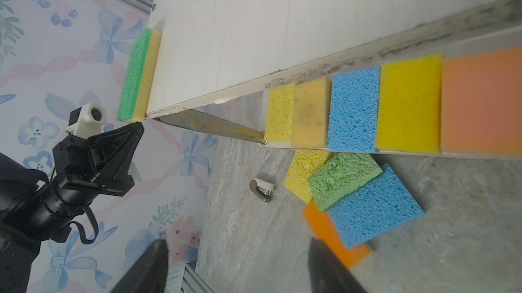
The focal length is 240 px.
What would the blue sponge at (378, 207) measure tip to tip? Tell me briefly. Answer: Probably 0.121 meters.
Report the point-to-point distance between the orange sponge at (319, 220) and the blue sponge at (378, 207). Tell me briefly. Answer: I get 0.110 meters.
